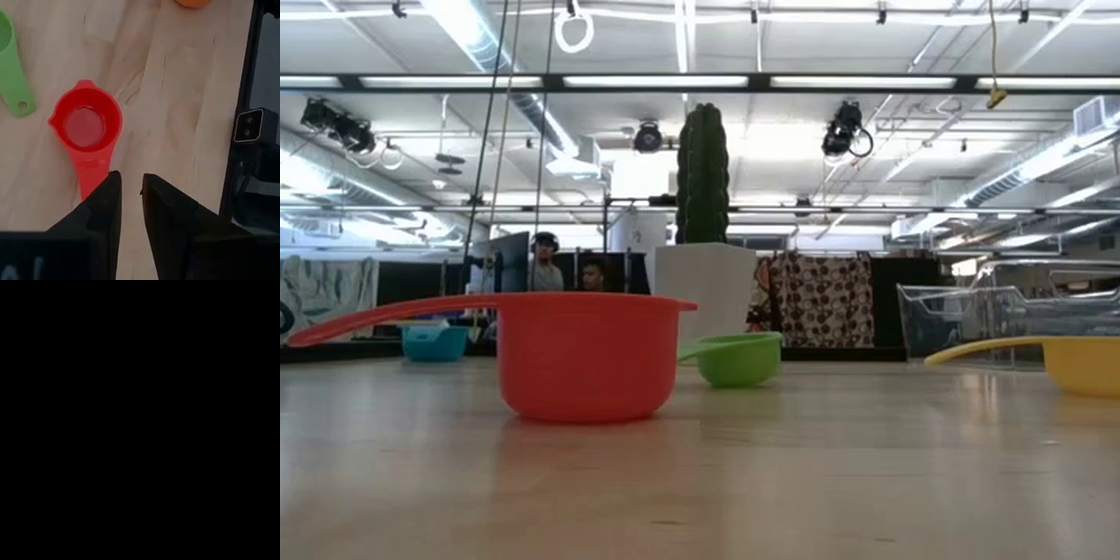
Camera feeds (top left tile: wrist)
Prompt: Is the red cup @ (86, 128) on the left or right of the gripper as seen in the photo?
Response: left

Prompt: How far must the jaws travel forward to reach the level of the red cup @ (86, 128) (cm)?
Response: 20.6

